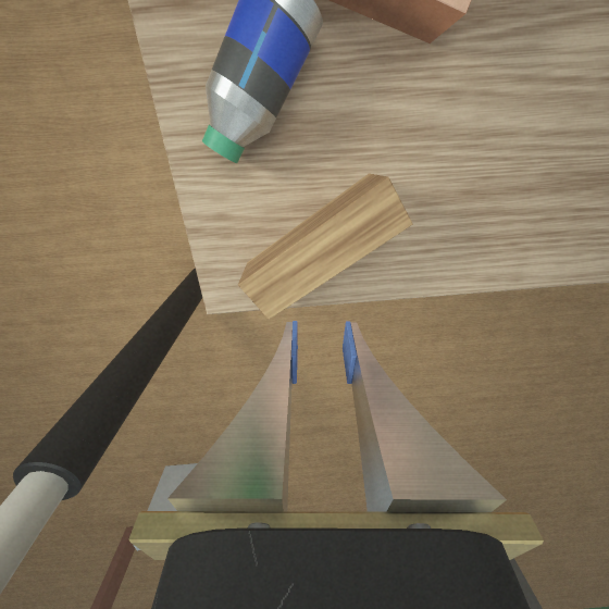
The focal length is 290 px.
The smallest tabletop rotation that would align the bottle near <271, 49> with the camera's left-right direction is 58 deg.
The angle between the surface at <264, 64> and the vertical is 73 deg.
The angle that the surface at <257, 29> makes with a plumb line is 80 deg.
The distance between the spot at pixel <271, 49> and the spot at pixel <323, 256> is 14 centimetres.
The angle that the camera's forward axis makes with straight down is 27 deg.
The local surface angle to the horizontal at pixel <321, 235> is 1 deg.
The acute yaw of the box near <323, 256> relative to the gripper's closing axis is 36 deg.
